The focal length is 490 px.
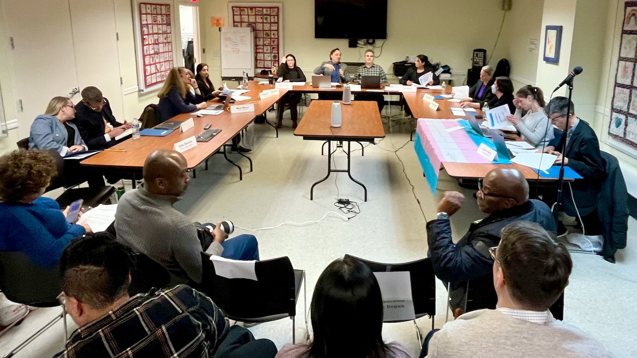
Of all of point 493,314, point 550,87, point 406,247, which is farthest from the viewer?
point 550,87

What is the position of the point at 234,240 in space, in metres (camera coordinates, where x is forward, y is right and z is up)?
(2.65, -0.46, -0.33)

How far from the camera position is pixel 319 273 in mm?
3135

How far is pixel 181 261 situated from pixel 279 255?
1380 millimetres

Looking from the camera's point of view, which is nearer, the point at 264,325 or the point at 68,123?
the point at 264,325

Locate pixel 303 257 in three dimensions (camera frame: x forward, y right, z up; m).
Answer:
(3.36, -0.10, -0.54)

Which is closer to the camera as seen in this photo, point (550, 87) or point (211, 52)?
point (550, 87)

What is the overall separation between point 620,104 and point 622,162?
1.80 feet

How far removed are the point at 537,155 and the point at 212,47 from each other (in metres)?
7.66

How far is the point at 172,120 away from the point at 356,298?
13.3 feet

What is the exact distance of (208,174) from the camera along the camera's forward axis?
5152 millimetres

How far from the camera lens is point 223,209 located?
4234 millimetres

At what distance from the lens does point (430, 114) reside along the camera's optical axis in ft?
17.3

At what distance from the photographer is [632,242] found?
3629 millimetres

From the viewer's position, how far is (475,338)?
122 centimetres

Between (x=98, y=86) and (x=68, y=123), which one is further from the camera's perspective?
(x=98, y=86)

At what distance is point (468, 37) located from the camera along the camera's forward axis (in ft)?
29.8

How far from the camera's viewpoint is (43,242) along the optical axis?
208cm

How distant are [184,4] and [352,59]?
325cm

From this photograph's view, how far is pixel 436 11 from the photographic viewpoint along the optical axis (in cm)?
905

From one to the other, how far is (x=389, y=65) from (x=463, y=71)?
1391mm

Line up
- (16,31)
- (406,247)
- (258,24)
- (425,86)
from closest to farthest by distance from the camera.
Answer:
(406,247) → (16,31) → (425,86) → (258,24)

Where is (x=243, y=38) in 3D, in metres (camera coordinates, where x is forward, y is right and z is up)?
(9.35, -1.43, 2.70)
